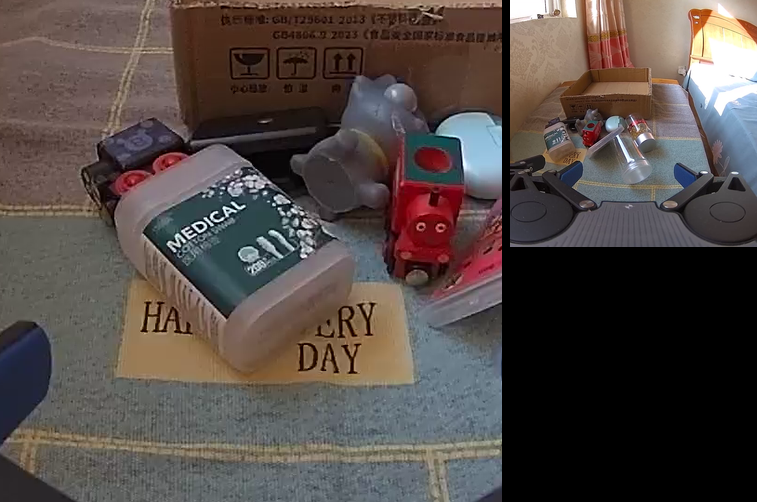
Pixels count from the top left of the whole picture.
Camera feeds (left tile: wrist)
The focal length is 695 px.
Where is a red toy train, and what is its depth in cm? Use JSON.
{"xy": [425, 210], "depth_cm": 27.8}
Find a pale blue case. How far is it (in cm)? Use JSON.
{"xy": [480, 150], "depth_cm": 34.4}
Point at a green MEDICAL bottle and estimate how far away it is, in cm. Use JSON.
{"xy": [234, 252], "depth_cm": 26.2}
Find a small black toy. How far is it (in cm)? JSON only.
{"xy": [132, 158], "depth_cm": 32.4}
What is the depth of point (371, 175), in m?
0.31
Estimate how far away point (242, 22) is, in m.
0.34
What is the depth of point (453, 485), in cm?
22.8
